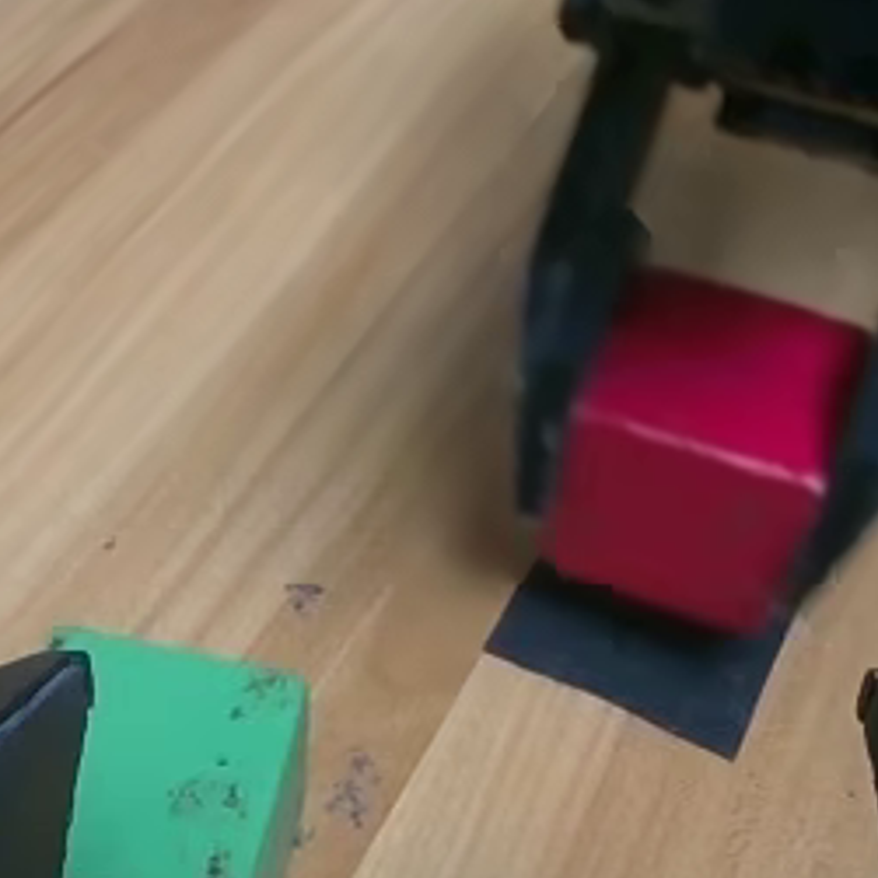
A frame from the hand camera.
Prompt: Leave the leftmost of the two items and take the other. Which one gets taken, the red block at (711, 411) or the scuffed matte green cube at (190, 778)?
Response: the red block

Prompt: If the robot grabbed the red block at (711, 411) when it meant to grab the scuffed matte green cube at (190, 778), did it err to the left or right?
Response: right

